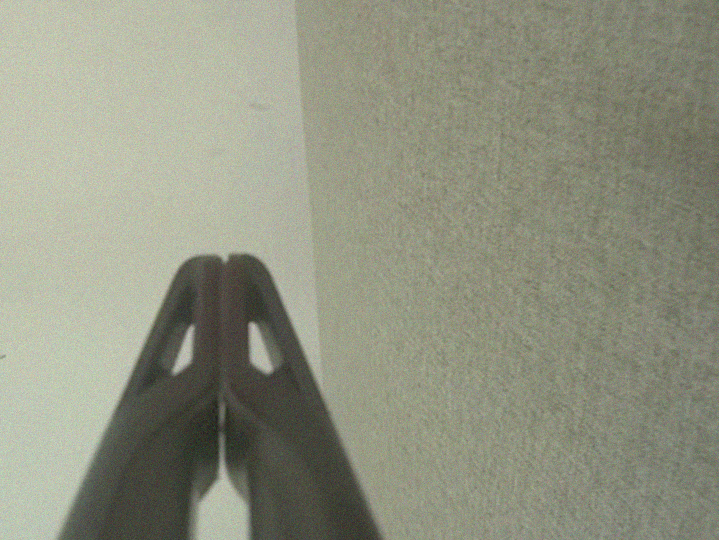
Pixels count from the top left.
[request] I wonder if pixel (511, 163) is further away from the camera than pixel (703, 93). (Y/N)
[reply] Y
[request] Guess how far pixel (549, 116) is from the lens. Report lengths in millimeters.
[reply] Maybe 157 mm.
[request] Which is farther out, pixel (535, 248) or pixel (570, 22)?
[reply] Pixel (535, 248), by depth.
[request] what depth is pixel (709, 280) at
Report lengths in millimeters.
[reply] 127 mm from the camera.
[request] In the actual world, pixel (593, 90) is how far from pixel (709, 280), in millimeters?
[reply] It comes to 40 mm.
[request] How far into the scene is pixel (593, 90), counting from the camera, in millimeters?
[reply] Close to 143 mm.
